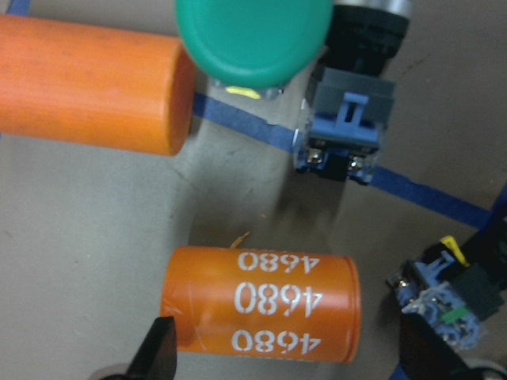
### What planar nudge makes the fingers point straight at the marked orange cylinder located at (261, 305)?
1.0 cm left, then 1.6 cm up

### For this image, determine the depth of the plain orange cylinder located at (87, 82).
12.5 cm

### Give me the in-plane correction for aiming the gripper at the plain orange cylinder located at (87, 82).
7.0 cm left, then 9.8 cm up

